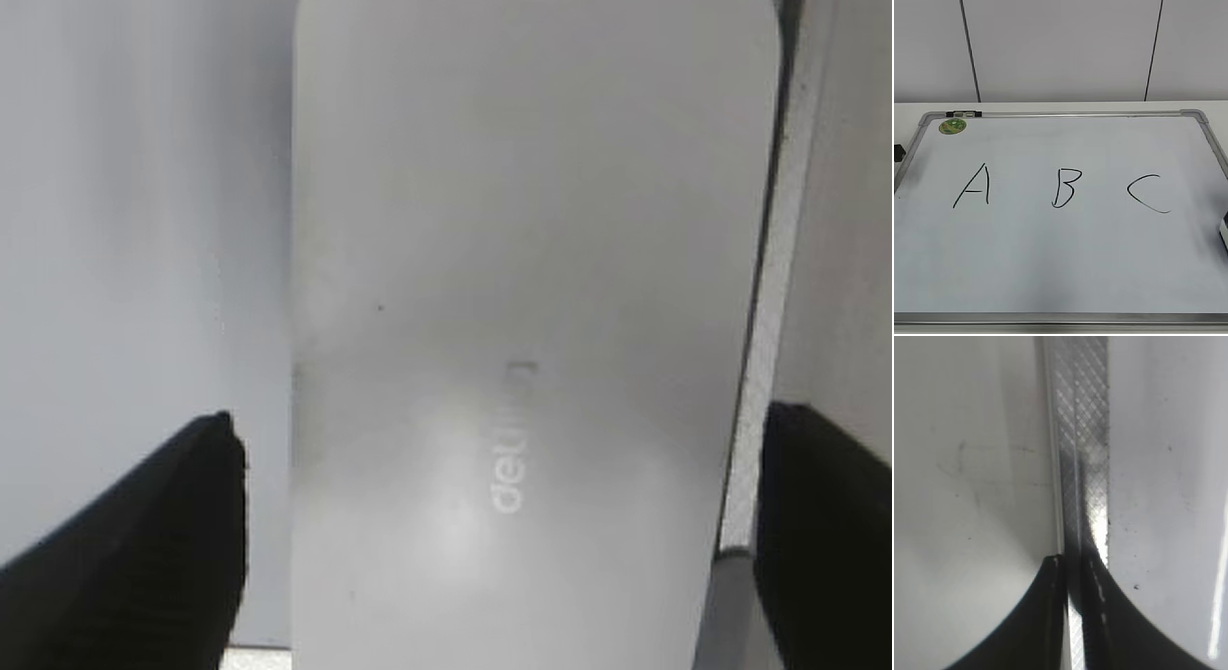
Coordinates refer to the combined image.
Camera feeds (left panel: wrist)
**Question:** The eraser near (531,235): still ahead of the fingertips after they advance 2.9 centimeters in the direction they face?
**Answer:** nope

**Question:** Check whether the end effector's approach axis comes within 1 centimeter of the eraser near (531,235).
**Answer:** nope

